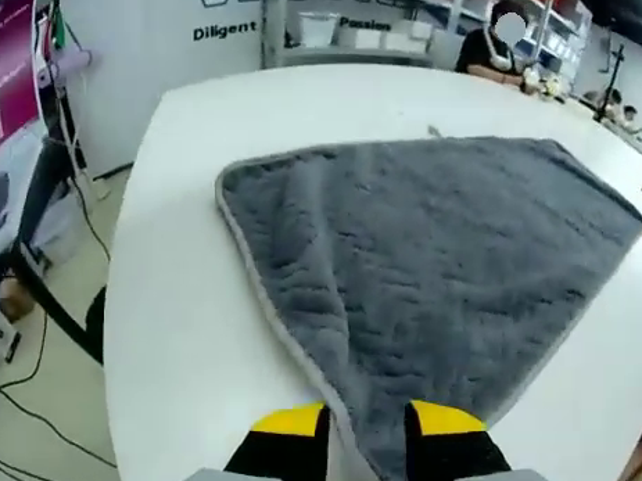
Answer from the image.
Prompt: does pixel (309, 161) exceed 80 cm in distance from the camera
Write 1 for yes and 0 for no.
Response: 0

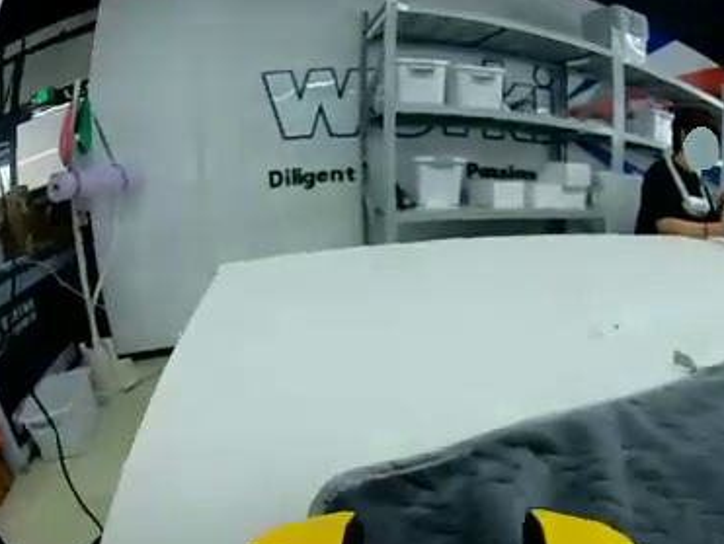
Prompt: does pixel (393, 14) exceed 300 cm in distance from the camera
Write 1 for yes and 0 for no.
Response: 0

